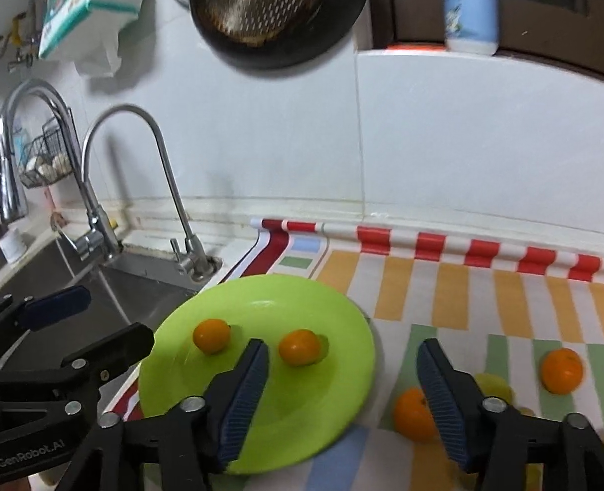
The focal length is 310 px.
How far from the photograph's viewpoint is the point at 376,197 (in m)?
0.37

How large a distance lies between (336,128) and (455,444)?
33.7cm

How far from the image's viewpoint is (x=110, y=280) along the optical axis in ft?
1.57

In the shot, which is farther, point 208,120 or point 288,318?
point 208,120

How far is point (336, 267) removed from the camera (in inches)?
14.72

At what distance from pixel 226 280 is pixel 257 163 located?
0.16m

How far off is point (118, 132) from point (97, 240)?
0.21m

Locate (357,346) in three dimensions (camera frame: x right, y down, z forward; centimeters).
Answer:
(4.6, 8.6, 24.8)

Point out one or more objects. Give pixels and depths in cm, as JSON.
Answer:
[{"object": "striped mat", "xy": [513, 312], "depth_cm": 25.8}, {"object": "plate", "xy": [289, 422], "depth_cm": 20.3}]

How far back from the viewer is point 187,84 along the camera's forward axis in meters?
0.38

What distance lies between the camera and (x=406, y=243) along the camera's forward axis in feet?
1.16

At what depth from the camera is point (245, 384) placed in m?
0.09

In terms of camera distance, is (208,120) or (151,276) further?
(151,276)

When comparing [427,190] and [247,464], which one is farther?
[427,190]

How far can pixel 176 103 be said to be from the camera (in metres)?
0.41

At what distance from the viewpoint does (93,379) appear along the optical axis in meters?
0.10

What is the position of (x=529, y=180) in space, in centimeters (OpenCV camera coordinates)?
(25.2, -7.8, 27.0)

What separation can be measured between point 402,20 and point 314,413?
429mm
